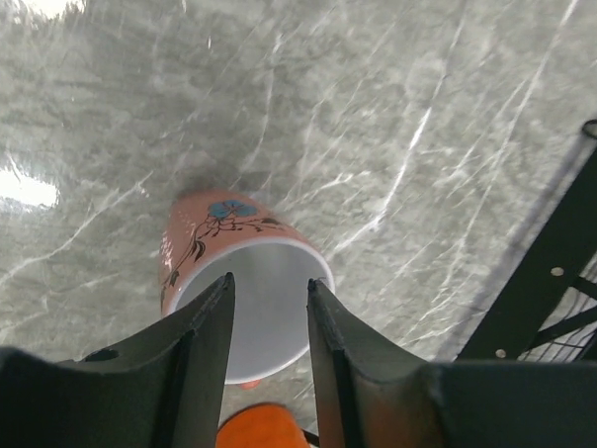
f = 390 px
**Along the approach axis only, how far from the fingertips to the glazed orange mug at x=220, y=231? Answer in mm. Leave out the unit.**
28

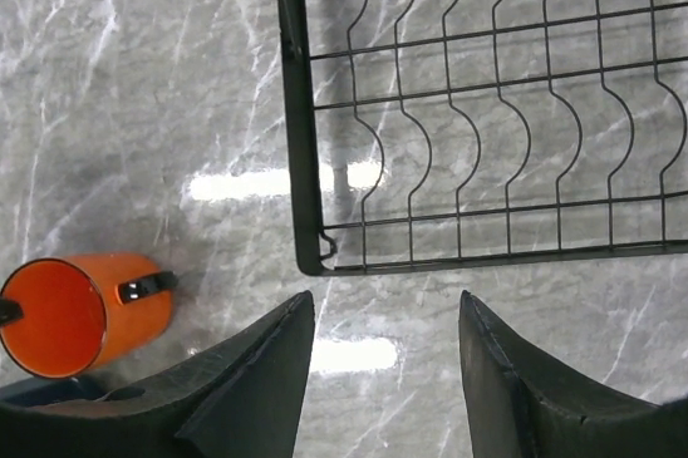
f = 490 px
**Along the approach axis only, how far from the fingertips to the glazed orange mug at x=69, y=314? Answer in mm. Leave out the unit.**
124

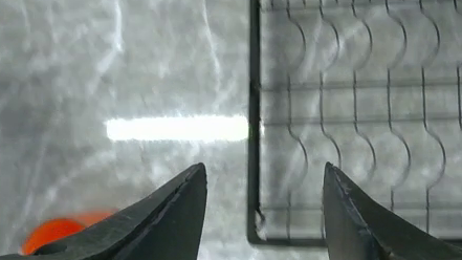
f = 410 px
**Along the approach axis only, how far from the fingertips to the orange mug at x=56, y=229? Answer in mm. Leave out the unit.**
98

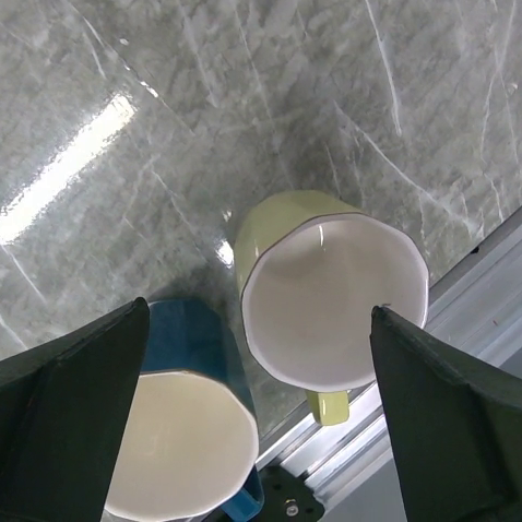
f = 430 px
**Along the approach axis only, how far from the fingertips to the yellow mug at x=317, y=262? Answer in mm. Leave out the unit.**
106

